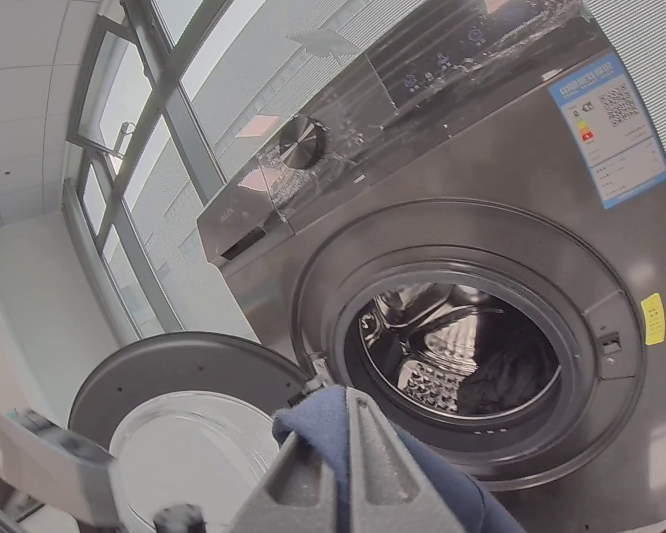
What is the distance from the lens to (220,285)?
6.172 ft

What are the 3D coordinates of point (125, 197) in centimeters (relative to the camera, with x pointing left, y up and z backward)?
(190.7, 58.9, -228.5)

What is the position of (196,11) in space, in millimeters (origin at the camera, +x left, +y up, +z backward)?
(751, 1354, -1130)

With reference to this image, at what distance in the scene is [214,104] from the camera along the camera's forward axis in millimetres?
1371

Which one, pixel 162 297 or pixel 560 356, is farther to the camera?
pixel 162 297

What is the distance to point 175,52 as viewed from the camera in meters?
1.295

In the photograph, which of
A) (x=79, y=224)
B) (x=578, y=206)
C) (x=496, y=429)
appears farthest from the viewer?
(x=79, y=224)

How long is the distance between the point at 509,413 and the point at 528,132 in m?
0.396

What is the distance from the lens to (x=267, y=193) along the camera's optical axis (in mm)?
358

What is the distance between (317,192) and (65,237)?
4185 mm

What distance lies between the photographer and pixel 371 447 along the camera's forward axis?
6.7 cm

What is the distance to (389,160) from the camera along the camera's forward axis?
0.263m

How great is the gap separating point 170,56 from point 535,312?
203.4 centimetres

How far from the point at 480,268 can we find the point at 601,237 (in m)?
0.114

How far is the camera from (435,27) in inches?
7.57

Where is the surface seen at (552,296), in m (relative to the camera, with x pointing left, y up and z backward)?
(-0.208, -0.033, -0.238)

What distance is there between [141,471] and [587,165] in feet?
1.986

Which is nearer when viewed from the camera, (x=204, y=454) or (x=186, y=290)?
(x=204, y=454)

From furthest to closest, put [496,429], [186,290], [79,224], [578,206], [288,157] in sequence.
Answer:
1. [79,224]
2. [186,290]
3. [496,429]
4. [288,157]
5. [578,206]

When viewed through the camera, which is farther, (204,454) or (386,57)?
(204,454)

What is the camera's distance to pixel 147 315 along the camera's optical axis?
2741mm

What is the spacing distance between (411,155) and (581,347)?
0.258 m

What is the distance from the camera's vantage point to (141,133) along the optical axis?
68.26 inches
